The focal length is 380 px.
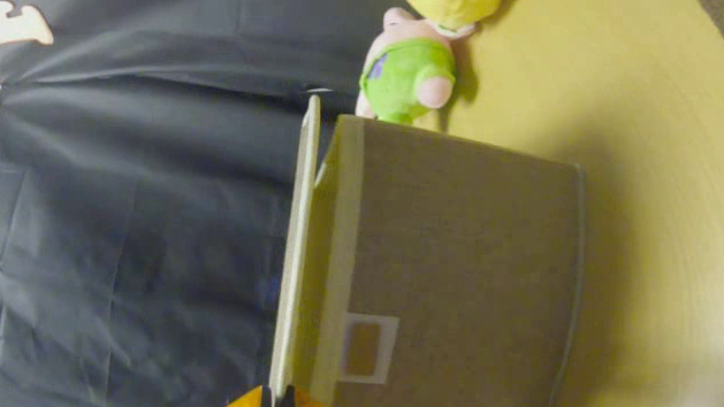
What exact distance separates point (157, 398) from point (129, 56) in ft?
3.298

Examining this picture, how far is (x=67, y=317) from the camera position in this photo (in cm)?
69.3

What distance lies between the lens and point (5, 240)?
0.726 metres

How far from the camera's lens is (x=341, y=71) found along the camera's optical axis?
829 mm

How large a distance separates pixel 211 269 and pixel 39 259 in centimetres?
51.8

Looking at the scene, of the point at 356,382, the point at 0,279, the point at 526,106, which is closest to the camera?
the point at 356,382

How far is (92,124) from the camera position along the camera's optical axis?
2.760 ft

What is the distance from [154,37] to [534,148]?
2.885 feet

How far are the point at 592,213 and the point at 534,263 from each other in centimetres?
8.0

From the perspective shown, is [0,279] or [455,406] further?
[0,279]

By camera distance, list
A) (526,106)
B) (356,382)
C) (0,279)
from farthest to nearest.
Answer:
(0,279), (526,106), (356,382)

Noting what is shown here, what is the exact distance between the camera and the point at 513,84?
33.9 cm

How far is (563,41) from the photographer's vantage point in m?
0.252

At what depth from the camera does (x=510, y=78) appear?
34.3cm

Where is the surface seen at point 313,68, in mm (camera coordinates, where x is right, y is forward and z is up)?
(-98, 826, 363)

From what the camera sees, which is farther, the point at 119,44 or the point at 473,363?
the point at 119,44

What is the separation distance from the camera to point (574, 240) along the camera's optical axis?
0.690 feet

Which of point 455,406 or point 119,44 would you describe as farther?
point 119,44

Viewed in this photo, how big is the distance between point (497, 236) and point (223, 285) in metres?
0.720

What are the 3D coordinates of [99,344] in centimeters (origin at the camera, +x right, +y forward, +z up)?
(-62.0, 68.7, -38.4)

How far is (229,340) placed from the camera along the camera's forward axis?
734 mm

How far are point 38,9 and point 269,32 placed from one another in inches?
26.55

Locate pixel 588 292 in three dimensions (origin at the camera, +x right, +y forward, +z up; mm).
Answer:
(151, 208, -59)
